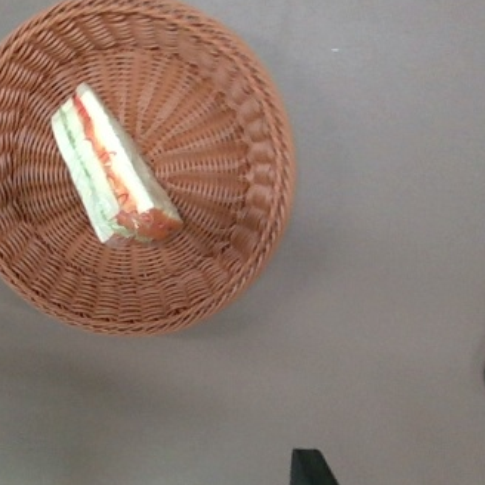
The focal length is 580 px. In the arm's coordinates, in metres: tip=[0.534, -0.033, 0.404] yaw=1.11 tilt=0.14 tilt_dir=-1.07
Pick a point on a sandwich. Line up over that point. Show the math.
Sandwich: at (127, 206)
Going straight down, the gripper lands at: (187, 213)
Offset right in the image ~ -0.040 m
Offset up in the image ~ 0.025 m
Image right, in the arm's axes = (cos(yaw), sin(yaw)) = (cos(1.11), sin(1.11)) = (0.445, 0.896)
Image up, in the arm's axes = (-sin(yaw), cos(yaw)) = (-0.896, 0.445)
Move = offset right * image right + offset up * image up = -0.040 * (0.445, 0.896) + 0.025 * (-0.896, 0.445) = (-0.040, -0.025) m
Goal = tip + move = (0.534, -0.033) + (-0.040, -0.025) = (0.494, -0.058) m
Length of the move = sqrt((-0.040)**2 + (-0.025)**2) = 0.047 m
Already lined up (within 0.02 m)? 0.047 >= 0.02, so no
